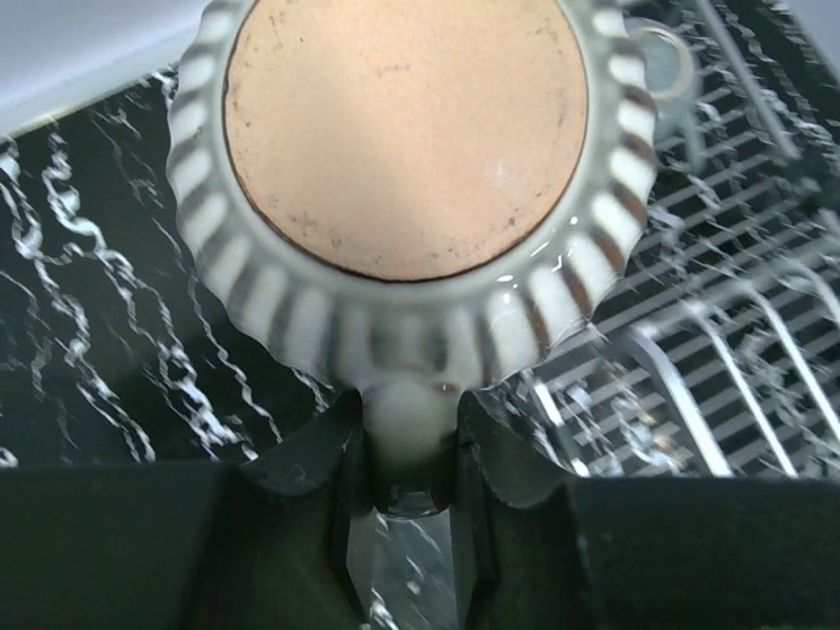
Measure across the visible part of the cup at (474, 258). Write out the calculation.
Physical span ~ 8.1 cm
Opposite edges: (194, 258), (626, 258)
Apparent span = 626 - 194 = 432 px
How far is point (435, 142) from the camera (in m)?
0.082
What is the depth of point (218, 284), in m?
0.097
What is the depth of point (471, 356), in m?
0.089
